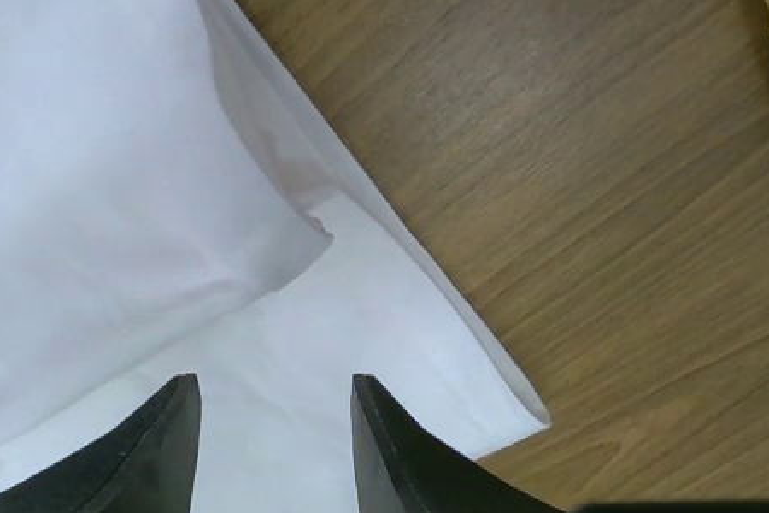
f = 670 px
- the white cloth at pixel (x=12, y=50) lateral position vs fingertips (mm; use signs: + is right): -72
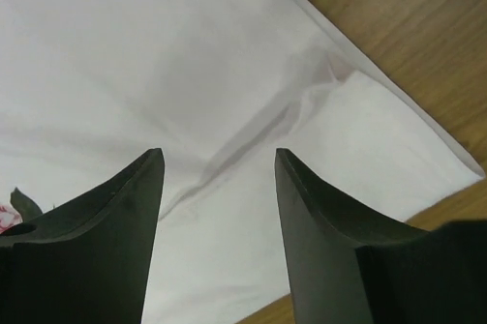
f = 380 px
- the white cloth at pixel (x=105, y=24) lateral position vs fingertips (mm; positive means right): -73
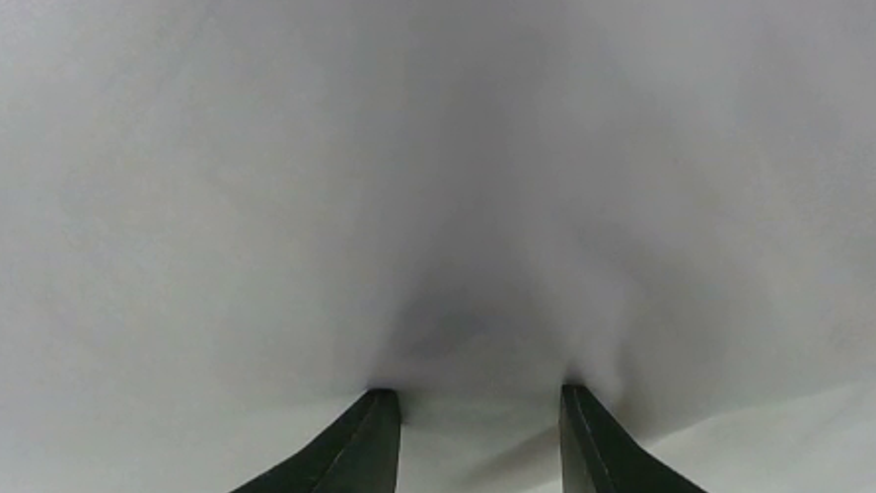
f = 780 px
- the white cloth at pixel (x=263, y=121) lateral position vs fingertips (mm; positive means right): -31
